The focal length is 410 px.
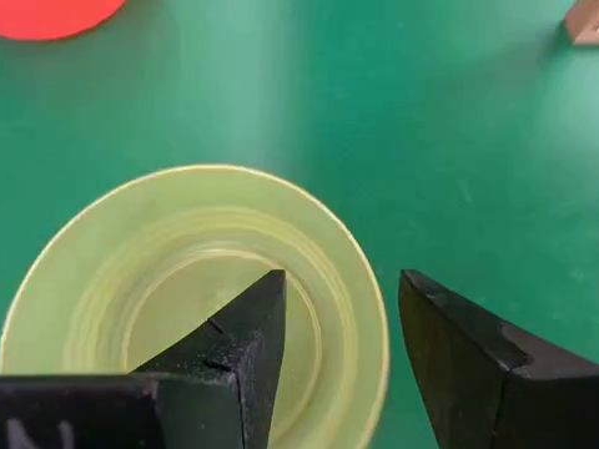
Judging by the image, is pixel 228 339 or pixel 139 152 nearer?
pixel 228 339

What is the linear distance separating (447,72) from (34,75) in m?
0.235

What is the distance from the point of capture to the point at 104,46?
9.50 inches

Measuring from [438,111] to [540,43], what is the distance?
8.2cm

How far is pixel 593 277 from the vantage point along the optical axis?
0.181 meters

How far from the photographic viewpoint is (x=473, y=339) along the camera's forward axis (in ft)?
0.225

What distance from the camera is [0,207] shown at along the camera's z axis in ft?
0.662

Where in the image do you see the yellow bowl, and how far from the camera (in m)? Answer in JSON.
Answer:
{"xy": [186, 293], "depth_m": 0.162}

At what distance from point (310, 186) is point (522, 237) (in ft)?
0.343

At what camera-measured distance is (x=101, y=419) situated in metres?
0.034

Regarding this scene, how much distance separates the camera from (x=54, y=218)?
199 mm

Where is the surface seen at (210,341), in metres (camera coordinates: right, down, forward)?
(-0.015, 0.019, 0.067)

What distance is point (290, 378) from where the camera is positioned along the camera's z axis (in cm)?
15.1

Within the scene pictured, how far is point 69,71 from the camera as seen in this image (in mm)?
234

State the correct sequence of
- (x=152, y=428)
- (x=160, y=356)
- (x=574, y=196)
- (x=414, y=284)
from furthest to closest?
1. (x=574, y=196)
2. (x=414, y=284)
3. (x=160, y=356)
4. (x=152, y=428)

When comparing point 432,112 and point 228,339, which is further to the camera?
point 432,112

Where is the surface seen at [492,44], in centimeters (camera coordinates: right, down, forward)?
(11.3, -10.5, 23.2)

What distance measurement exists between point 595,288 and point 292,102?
6.85 inches
